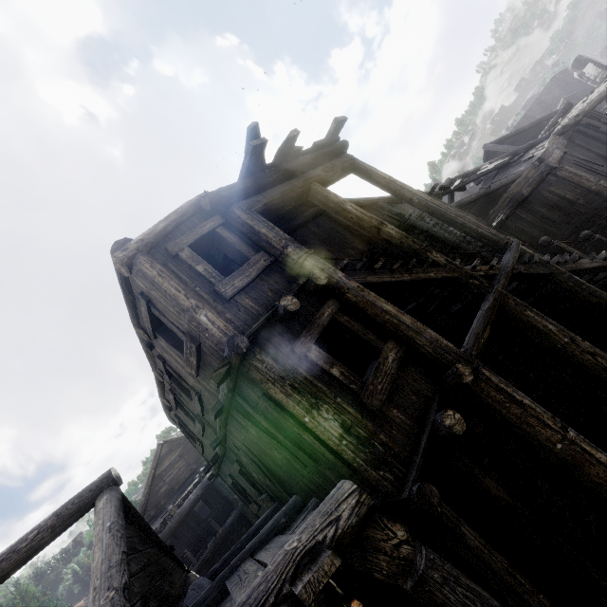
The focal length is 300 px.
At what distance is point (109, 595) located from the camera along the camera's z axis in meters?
3.49

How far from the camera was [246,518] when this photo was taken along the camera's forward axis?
17531 millimetres

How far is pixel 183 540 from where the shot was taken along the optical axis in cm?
1653

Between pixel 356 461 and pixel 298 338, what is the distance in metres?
1.89

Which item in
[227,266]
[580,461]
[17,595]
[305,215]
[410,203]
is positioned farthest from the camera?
[17,595]

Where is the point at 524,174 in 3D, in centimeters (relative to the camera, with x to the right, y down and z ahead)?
(977, -567, 1338)

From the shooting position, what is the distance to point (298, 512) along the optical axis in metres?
4.75

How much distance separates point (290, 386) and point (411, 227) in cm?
933

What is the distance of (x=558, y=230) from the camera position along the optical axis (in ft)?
44.4

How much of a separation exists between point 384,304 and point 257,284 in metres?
2.26

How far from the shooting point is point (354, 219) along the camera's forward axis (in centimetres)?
710

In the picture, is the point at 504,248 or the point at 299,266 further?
the point at 504,248

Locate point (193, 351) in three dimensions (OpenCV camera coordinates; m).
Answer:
(-1.84, 0.80, 5.09)

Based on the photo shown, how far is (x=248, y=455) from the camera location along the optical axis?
22.6ft

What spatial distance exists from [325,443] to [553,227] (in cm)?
1529

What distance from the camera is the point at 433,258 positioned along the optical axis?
6609 millimetres

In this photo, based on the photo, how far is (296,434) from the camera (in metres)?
4.58

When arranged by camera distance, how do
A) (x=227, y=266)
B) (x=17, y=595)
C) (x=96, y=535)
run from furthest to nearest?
(x=17, y=595) → (x=227, y=266) → (x=96, y=535)

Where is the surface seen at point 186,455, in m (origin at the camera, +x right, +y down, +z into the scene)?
(-7.47, 9.70, 19.34)

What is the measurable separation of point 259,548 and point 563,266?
9111mm

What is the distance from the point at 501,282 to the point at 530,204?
10.2 meters

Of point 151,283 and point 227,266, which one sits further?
point 227,266

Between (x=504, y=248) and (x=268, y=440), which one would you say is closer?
(x=268, y=440)
